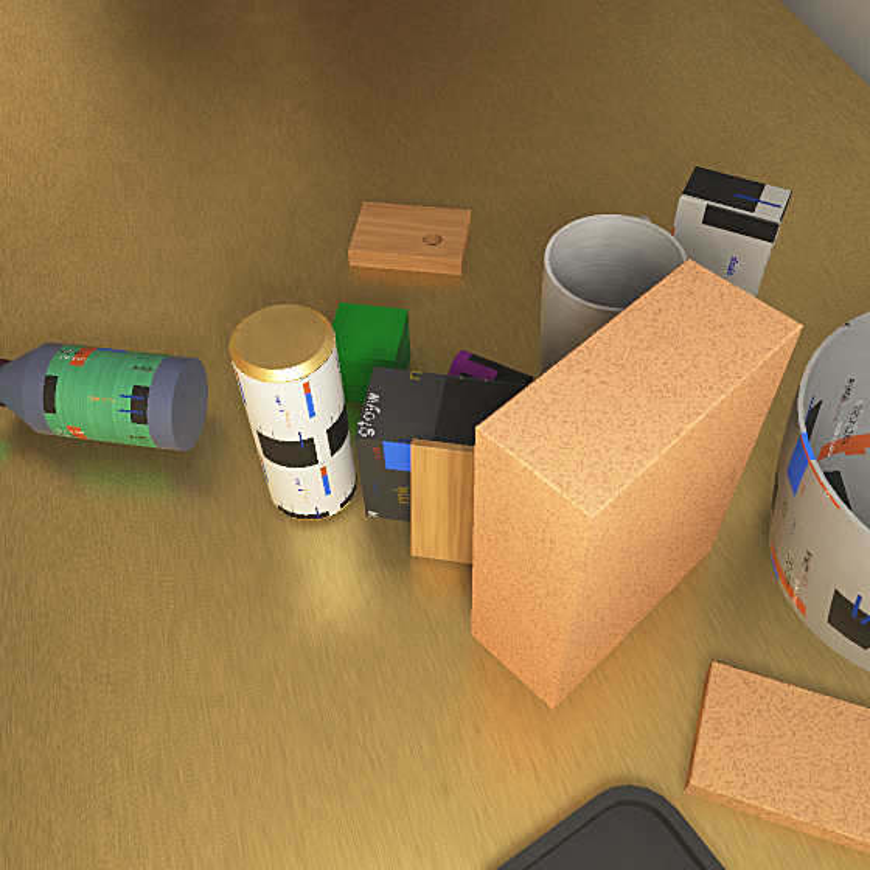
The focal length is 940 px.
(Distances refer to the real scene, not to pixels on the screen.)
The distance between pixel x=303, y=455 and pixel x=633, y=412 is 202 millimetres.
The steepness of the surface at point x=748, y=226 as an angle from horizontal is 89°.
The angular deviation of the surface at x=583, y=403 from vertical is 90°.
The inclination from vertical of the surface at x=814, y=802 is 90°.
